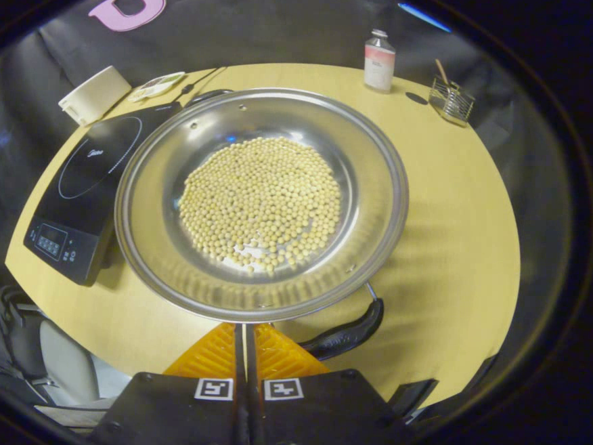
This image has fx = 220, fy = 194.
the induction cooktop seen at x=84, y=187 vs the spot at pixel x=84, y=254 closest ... The spot at pixel x=84, y=254
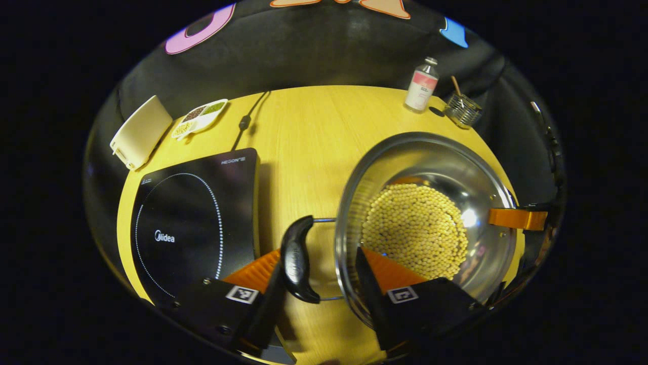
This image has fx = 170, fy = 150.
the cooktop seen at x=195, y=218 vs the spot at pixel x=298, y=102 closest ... The cooktop seen at x=195, y=218
